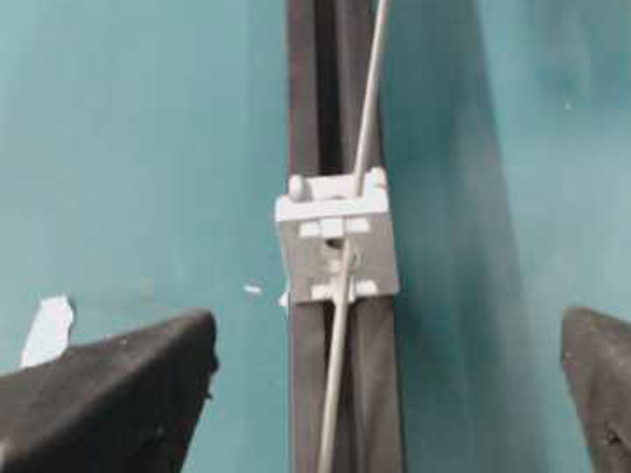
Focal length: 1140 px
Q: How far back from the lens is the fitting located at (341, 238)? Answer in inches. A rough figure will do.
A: approx. 8 in
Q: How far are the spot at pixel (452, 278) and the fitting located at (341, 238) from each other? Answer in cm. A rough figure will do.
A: approx. 7 cm
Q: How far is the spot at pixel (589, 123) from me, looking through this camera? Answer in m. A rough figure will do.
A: approx. 0.28 m
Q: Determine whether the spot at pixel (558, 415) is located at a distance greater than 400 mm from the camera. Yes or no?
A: no
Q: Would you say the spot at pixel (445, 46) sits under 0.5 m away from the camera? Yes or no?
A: yes
